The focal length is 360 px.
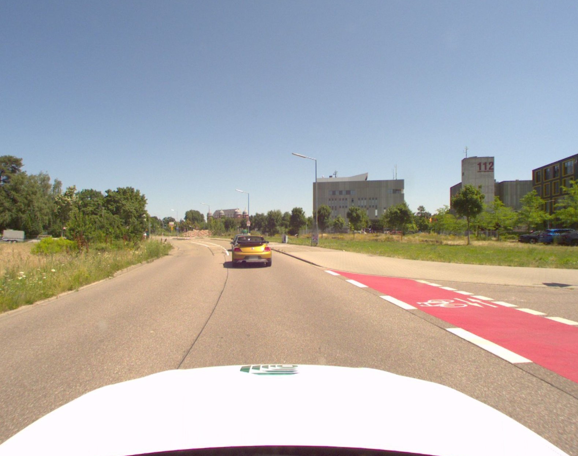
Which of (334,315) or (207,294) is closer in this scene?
(334,315)

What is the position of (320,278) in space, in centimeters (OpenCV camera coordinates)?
(102, 168, 1201)

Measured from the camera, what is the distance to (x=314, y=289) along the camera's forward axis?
9.88 m

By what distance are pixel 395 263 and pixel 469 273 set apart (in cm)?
374

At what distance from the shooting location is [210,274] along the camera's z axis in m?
13.4

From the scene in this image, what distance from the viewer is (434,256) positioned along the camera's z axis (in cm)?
1983

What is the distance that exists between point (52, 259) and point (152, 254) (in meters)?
7.46

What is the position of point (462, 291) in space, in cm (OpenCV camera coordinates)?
(428, 155, 918)

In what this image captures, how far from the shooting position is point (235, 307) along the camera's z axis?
7.42 metres

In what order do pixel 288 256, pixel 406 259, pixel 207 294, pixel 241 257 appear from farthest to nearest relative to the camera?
pixel 288 256
pixel 406 259
pixel 241 257
pixel 207 294

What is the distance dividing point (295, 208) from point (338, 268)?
65201mm

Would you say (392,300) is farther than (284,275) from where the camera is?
No

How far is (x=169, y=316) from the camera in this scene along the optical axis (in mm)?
6577

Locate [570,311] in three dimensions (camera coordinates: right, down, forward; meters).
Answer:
(5.07, 1.50, 6.82)

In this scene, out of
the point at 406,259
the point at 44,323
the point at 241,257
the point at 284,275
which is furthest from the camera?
the point at 406,259

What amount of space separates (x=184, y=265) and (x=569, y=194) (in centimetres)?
3496

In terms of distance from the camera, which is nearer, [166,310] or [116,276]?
[166,310]

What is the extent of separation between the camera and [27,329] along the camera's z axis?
5.70m

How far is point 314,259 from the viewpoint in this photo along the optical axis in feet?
61.9

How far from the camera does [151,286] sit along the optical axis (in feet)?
34.9

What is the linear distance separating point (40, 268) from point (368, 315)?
11326mm

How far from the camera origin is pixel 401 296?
8595 millimetres

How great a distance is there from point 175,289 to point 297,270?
587 centimetres
